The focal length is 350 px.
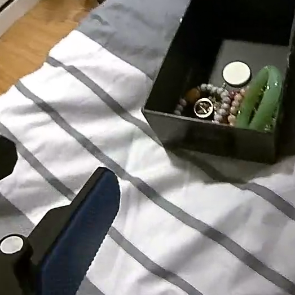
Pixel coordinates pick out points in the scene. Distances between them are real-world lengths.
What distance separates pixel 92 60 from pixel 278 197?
0.250 meters

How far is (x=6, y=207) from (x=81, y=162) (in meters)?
0.098

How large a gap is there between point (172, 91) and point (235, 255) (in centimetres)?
17.2

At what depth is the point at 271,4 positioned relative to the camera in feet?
1.118

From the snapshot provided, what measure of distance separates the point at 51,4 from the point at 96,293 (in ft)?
6.294

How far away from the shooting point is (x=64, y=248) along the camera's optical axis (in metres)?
0.093

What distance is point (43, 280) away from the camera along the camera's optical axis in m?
0.083

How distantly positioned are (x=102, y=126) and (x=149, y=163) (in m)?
0.066

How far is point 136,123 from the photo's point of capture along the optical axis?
374 millimetres

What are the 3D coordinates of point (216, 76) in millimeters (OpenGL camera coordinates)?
(77, 79, -376)

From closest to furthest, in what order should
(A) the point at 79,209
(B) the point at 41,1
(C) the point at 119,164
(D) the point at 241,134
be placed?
1. (A) the point at 79,209
2. (D) the point at 241,134
3. (C) the point at 119,164
4. (B) the point at 41,1

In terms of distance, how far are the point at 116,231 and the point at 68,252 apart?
0.239m

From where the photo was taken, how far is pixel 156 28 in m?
0.404

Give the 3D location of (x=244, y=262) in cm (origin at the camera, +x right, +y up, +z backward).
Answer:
(7.2, -9.6, -26.7)

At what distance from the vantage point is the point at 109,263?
31.1 centimetres

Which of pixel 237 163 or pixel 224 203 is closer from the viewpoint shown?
pixel 224 203

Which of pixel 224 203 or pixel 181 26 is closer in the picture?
pixel 224 203

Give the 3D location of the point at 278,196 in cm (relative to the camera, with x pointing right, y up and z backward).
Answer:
(10.6, -4.3, -27.4)

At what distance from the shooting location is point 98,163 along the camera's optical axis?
35.9 centimetres

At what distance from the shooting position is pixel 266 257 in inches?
10.28

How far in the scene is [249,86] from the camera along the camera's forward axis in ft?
1.092

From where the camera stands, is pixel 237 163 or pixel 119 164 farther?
pixel 119 164

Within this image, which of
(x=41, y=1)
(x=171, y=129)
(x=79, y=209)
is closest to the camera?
(x=79, y=209)
